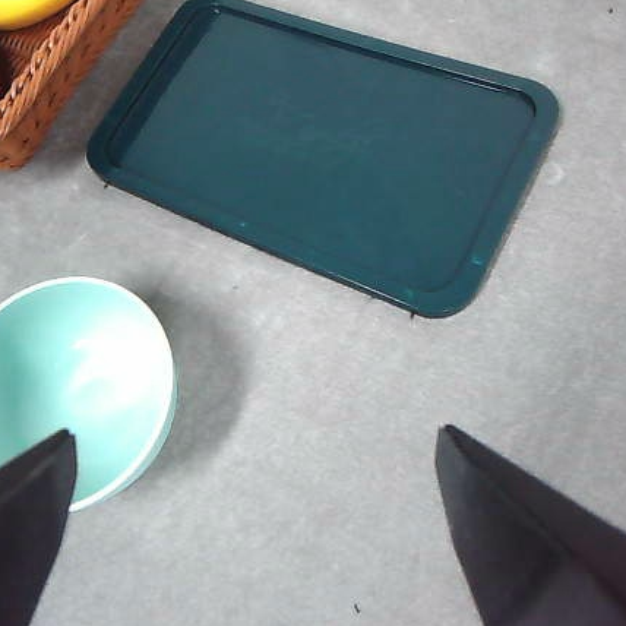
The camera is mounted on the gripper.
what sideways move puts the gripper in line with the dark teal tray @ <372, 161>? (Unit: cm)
Close to 7.1 cm to the right.
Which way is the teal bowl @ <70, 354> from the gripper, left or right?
Left, no doubt.
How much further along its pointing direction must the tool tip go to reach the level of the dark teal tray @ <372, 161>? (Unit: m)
About 0.298 m, forward only.
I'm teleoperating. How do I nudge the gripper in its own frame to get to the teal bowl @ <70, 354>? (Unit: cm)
It's 10.9 cm to the left, 10.4 cm down and 24.5 cm forward.
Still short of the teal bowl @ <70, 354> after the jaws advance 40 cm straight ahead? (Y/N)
N
